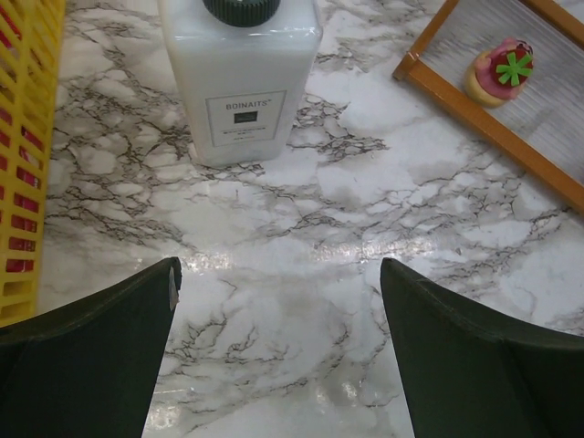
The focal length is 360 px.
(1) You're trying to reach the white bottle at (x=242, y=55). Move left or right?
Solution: Easy: left.
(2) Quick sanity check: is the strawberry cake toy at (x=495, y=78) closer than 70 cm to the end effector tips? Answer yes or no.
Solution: yes
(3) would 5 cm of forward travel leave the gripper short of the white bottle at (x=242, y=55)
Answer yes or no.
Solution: yes
